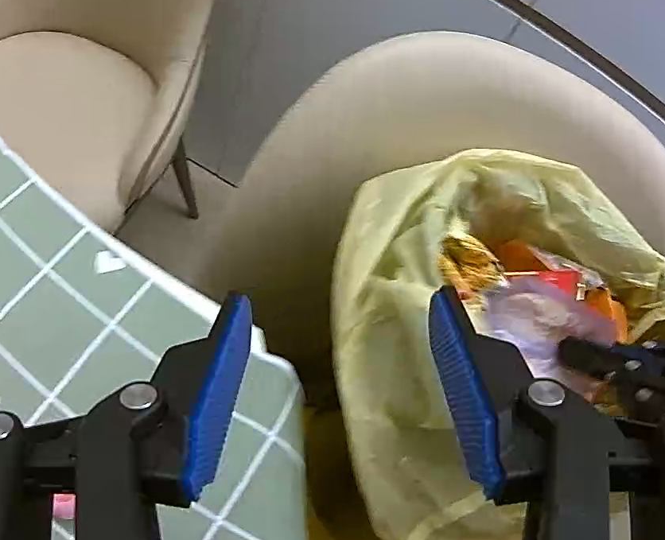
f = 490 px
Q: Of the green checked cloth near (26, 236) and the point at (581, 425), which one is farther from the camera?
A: The green checked cloth near (26, 236).
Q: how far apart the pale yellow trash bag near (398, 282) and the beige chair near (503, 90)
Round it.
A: 6 in.
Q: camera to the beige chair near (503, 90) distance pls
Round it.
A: 11 in.
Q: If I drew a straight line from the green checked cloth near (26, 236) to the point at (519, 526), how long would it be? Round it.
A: 11 in.
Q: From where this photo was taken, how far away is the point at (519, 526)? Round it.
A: 8 in.
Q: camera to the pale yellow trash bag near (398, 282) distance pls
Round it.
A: 9 in.
